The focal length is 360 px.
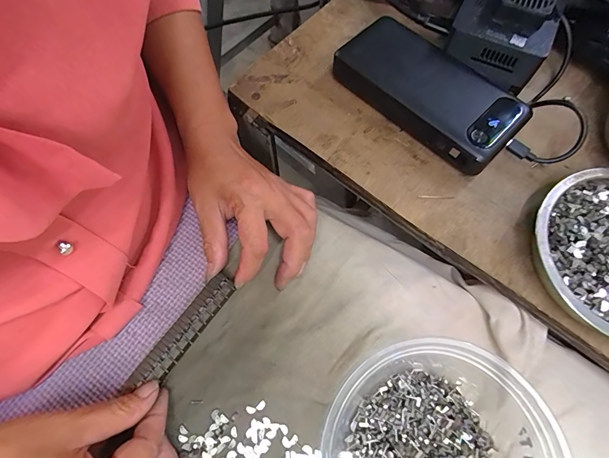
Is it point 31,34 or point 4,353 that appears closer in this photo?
point 31,34

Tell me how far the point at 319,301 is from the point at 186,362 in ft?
0.35

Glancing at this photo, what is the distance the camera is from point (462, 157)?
275mm

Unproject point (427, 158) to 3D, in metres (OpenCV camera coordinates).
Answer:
(0.101, -0.058, 0.295)

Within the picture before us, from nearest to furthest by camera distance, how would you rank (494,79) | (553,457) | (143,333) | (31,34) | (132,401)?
1. (31,34)
2. (553,457)
3. (132,401)
4. (143,333)
5. (494,79)

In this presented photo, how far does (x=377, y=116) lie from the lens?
31.0 cm

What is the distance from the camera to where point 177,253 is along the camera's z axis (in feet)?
0.96

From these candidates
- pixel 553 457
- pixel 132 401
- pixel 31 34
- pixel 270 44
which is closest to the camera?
pixel 31 34

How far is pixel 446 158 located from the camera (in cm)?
28.7

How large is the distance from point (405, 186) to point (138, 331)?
23.4 cm

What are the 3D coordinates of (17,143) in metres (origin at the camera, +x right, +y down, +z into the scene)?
(-0.117, -0.035, 0.147)

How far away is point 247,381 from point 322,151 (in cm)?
18.7

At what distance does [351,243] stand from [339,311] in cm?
6.0

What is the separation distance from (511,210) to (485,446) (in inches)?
6.53

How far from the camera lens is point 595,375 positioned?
267mm

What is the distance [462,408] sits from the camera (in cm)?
24.4

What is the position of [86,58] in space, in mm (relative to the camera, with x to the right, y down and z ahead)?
(-101, -79, 166)

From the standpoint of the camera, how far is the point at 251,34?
1.41 meters

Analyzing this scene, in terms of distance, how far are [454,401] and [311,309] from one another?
116mm

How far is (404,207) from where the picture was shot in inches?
10.93

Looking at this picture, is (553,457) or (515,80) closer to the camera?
(553,457)

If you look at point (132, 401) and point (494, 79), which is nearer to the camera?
point (132, 401)

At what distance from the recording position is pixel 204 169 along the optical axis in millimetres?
275
